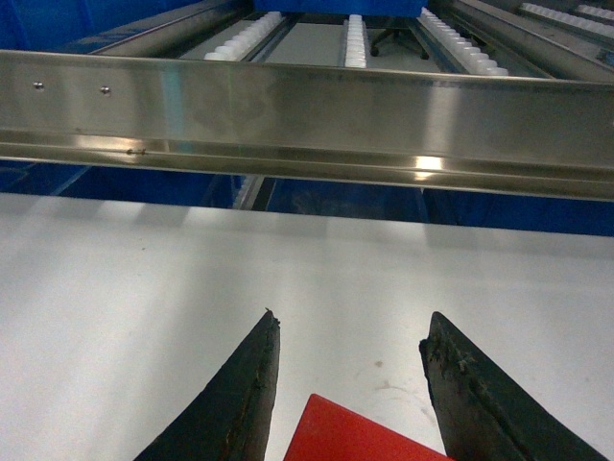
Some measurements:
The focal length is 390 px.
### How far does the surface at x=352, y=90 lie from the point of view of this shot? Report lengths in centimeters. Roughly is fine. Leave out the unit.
30

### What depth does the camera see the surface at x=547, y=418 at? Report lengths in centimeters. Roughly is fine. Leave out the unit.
7

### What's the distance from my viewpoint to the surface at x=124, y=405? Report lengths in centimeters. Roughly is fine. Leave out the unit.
30

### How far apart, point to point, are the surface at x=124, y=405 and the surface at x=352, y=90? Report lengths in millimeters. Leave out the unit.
304

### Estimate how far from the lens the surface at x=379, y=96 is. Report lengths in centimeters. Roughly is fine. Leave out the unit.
31

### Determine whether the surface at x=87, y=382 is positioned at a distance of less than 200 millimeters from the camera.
No

